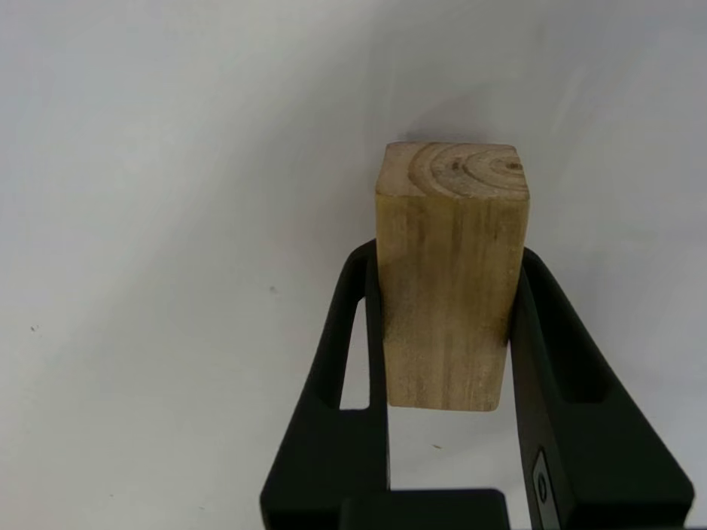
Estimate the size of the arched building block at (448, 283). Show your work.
Real size ≈ 6.5 cm
Opposite edges: (443, 409), (454, 142)
Apparent size = sqrt((454 - 443)^2 + (409 - 142)^2) = 267 px
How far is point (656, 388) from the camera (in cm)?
15.9
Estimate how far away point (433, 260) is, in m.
0.098
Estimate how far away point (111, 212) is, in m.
0.140
